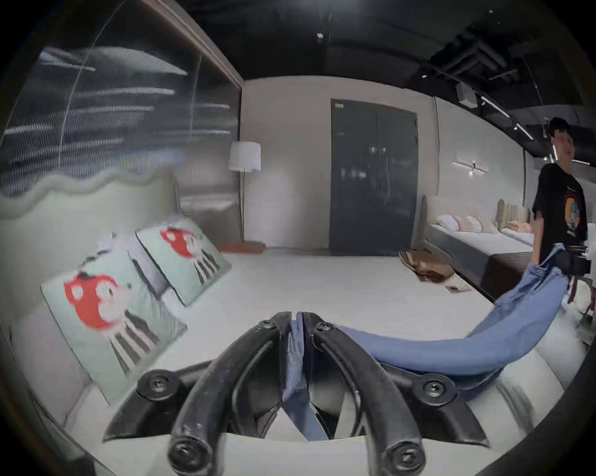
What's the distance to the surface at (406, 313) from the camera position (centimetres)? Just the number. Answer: 60.9
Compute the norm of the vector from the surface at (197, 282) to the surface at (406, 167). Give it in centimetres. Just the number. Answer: 302.9
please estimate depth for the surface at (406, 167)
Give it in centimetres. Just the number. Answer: 239.9
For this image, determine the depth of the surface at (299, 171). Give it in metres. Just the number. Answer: 2.533
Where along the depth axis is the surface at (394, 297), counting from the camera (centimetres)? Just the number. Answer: 72.3
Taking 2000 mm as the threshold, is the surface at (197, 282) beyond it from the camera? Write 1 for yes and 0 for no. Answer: 0
